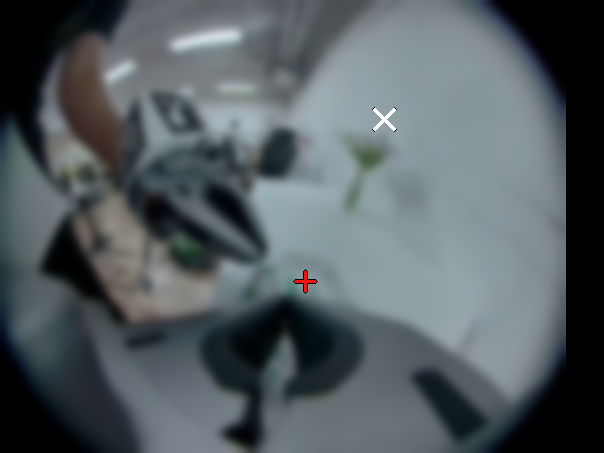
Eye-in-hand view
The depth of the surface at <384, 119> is 55.1 cm.
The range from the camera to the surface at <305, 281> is 16.6 cm.
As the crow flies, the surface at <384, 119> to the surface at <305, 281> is 99.5 cm.
